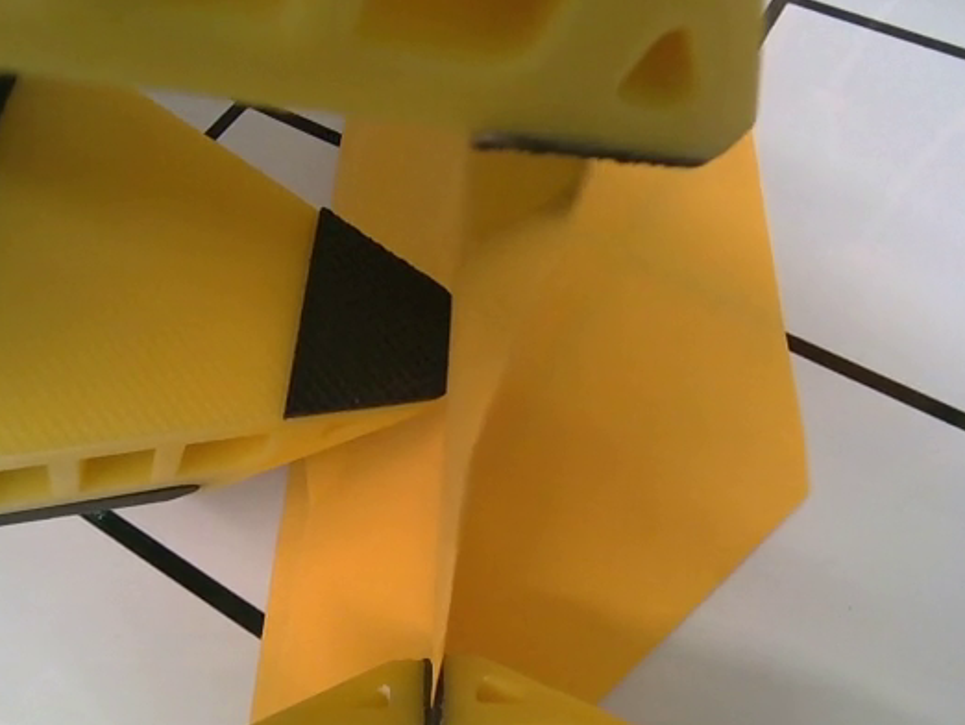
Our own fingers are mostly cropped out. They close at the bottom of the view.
Please give the horizontal and the vertical move that line up the jaws with the tile near (882, 134). (in cm) A rough figure will do. Use signs: + is right and up. Answer: (10, 6)
What is the projected distance from the fingertips to the tile near (882, 134) along the approach direction, in cm? A rough figure will do. Answer: 11
